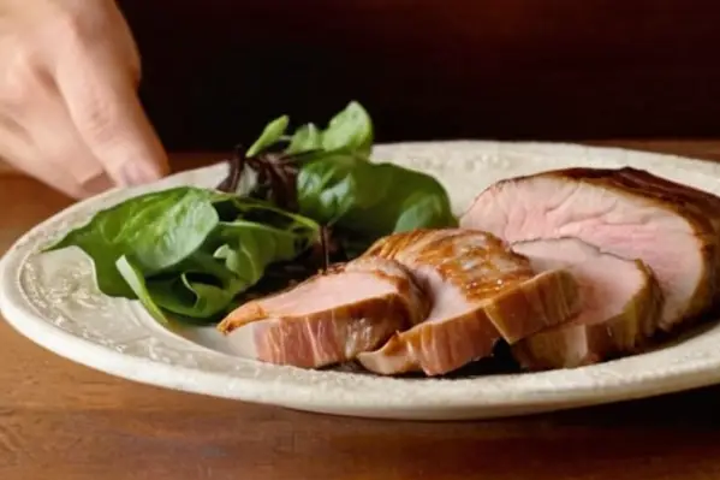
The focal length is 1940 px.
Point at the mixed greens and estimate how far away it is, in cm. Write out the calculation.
Pixel: (260, 221)
Edge pixels: (97, 272), (433, 178)
Apparent span = √((433 − 97)² + (272 − 178)²) = 349 px
Real span ≈ 11.5 cm
Distance from the camera = focal length × real span / apparent span = 1940 × 11.5 / 349 = 63.9 cm
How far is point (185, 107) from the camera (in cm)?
91.1
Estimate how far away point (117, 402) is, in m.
0.567
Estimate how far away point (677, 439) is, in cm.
53.6
